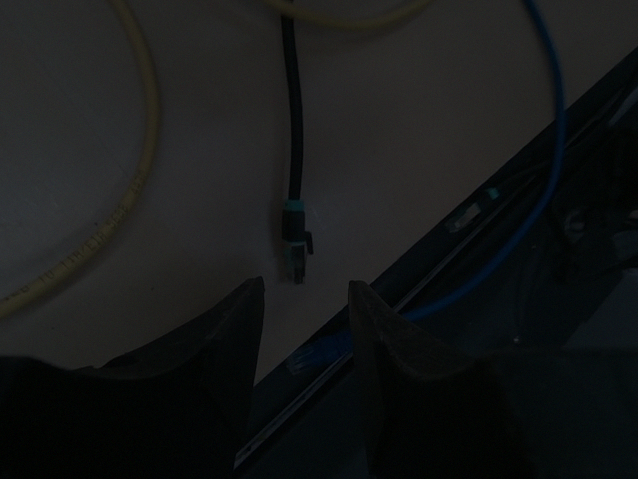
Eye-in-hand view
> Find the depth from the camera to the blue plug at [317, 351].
0.22 meters
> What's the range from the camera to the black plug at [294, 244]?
0.20 meters
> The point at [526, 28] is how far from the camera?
0.28 meters
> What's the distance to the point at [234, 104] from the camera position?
0.19 meters
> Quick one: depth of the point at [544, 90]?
0.29 meters
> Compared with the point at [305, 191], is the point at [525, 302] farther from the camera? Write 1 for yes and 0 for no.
1
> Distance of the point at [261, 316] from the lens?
0.14 meters
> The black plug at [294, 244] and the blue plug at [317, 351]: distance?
0.06 meters
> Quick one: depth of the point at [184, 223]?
0.18 meters
